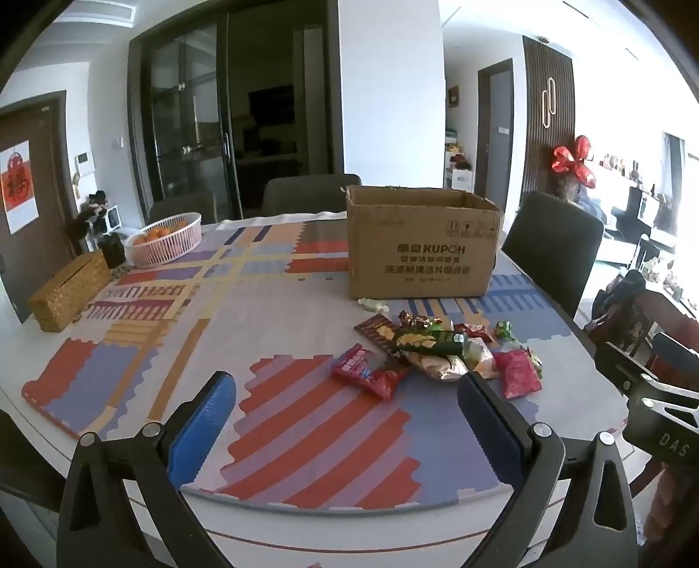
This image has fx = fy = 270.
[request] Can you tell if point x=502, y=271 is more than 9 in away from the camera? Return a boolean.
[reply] true
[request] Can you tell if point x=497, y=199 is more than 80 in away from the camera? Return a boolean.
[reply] true
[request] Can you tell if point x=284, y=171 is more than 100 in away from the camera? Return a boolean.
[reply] false
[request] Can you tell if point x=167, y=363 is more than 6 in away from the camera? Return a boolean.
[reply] true
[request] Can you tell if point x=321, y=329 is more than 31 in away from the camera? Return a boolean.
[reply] false
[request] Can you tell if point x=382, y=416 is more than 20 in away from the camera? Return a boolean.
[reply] false
